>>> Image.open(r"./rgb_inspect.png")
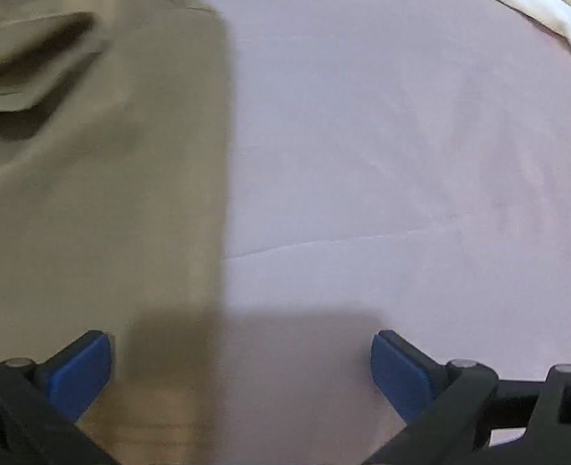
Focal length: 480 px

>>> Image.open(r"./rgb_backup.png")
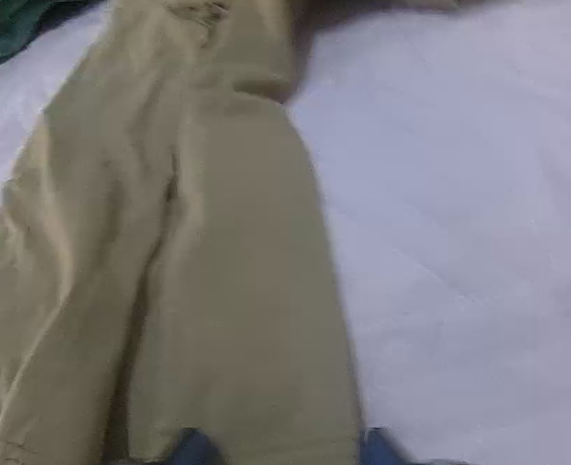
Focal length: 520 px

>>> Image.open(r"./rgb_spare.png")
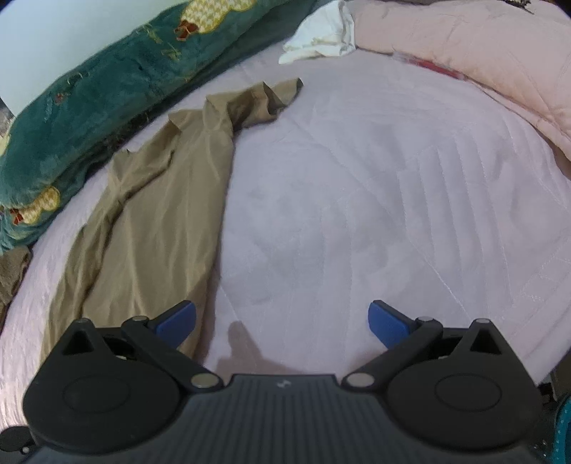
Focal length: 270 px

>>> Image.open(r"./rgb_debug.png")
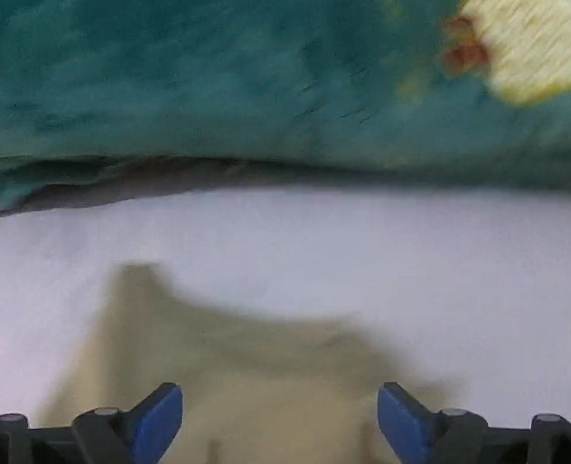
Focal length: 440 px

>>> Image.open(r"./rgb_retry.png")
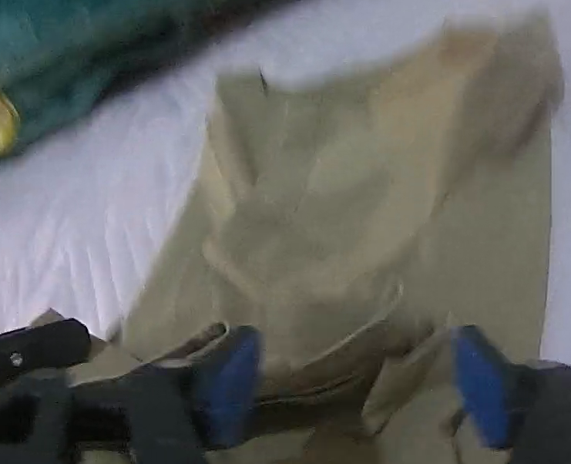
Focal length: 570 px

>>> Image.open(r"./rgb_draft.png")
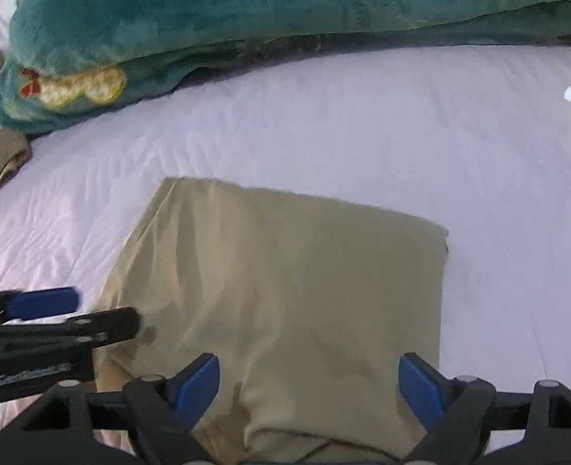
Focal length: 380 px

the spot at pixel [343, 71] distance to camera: 58.5 centimetres
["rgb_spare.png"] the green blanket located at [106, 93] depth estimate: 53.2 centimetres
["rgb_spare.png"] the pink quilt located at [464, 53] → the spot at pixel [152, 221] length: 43.6 centimetres
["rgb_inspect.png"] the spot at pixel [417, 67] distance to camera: 24.6 centimetres
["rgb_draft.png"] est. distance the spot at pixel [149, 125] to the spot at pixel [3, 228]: 29.2 centimetres
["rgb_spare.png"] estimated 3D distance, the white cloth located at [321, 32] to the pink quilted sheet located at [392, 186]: 43.9 centimetres
